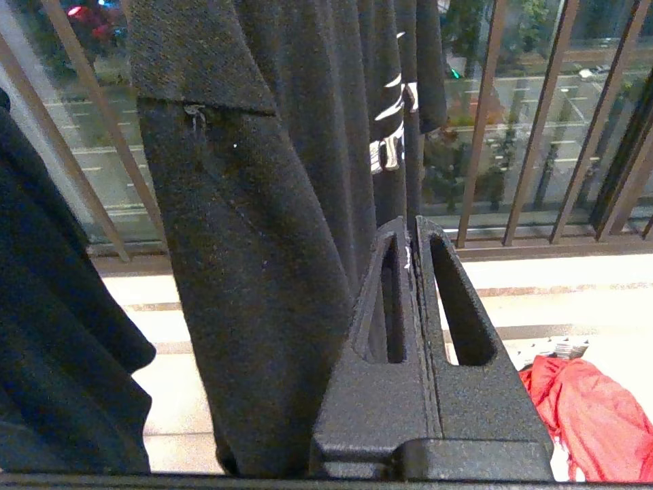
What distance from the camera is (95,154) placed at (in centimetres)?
112.6

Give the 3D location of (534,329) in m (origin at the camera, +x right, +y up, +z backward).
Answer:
(0.672, -0.269, -1.352)

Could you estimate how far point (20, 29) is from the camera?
91.8 cm

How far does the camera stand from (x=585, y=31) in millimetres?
825

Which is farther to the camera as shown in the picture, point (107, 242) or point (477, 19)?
point (107, 242)

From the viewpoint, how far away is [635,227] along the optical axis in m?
1.14

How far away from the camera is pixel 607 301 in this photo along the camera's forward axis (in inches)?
49.30

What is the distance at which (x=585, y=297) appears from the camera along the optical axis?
1.24 meters

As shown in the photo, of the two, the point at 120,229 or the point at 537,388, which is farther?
the point at 120,229

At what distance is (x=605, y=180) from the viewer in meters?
1.08

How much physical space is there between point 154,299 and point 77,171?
14.26 inches

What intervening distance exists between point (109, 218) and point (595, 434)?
1250 millimetres

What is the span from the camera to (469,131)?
1.00m

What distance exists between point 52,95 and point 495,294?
1.19 m

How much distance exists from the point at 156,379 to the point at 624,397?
125.7 centimetres

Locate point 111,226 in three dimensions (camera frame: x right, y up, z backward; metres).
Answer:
(-0.581, 0.050, -1.274)

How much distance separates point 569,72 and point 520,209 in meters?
0.37

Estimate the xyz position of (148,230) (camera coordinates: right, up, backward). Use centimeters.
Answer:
(-49.2, 4.1, -129.7)

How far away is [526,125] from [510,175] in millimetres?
144

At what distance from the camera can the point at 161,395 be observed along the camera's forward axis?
1.36 m
